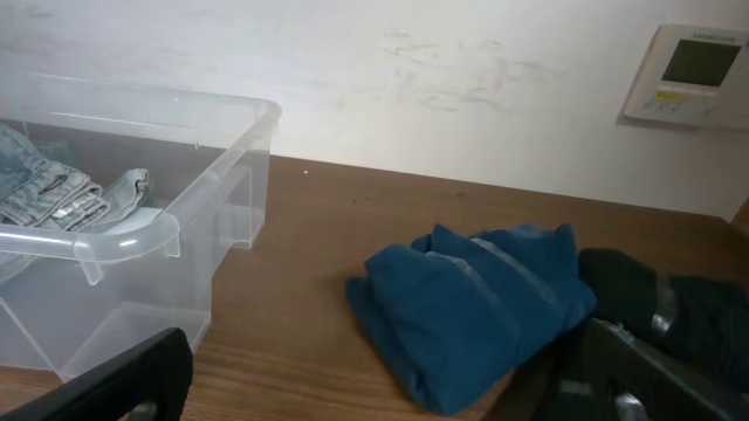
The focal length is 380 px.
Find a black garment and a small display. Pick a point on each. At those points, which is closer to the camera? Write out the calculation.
Black garment: pixel (706, 338), depth ≈ 32.2 cm
Small display: pixel (703, 59), depth ≈ 49.6 cm
Comparison: 32.2 < 49.6
Closer: black garment
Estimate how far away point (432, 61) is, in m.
0.546
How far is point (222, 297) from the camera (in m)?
0.341
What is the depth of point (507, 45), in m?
0.524
